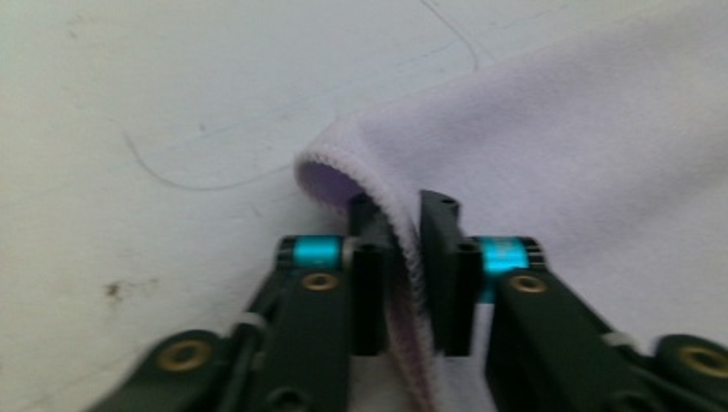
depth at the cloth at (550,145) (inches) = 5
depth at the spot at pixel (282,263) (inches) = 3
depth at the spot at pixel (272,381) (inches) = 2
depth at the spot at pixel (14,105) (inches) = 5
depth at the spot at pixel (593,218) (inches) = 5
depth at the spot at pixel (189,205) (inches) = 4
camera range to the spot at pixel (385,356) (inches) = 3
